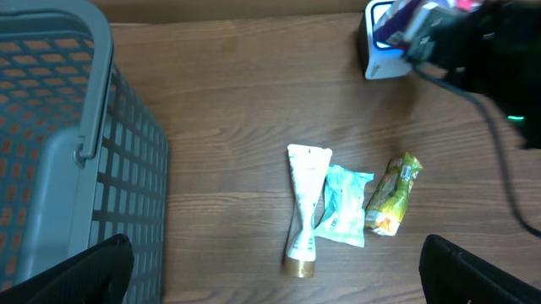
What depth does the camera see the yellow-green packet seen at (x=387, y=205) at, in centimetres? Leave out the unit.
42.1

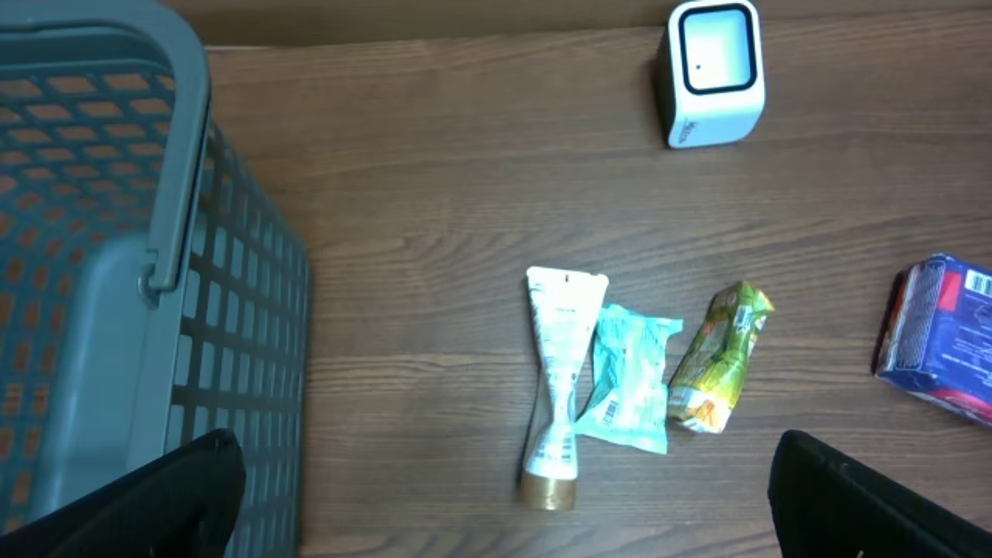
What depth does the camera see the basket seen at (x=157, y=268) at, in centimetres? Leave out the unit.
22.7

